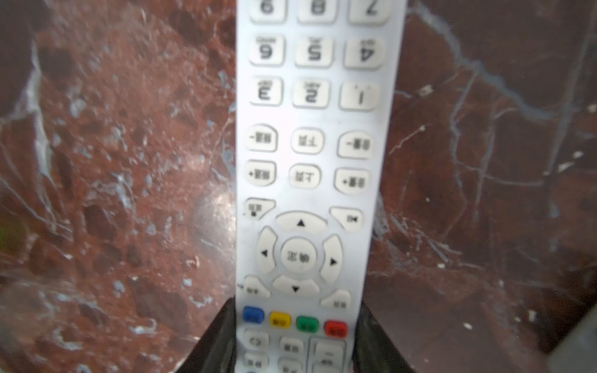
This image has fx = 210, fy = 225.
How far are the spot at pixel (78, 46) and the spot at pixel (400, 357) from each other? In centimeters, please. A rough figure will do. Write numbers in words.
Answer:
Sixteen centimetres
Would you say the spot at pixel (78, 46) lies more than 4 centimetres from where the camera is? Write 1 for yes and 0 for no.
Answer:
1
Out of the spot at pixel (400, 357) and the spot at pixel (483, 204), which is closer in?
Answer:
The spot at pixel (400, 357)
Compute the depth of the spot at pixel (116, 56) in camera coordinates. In centimeters, please. A rough figure will do. Write numbers in words.
Answer:
Nine centimetres
Give the depth of the spot at pixel (346, 153) relative to the camera. In centimeters, please. A rough figure will do. Write numbers in words.
Answer:
Six centimetres
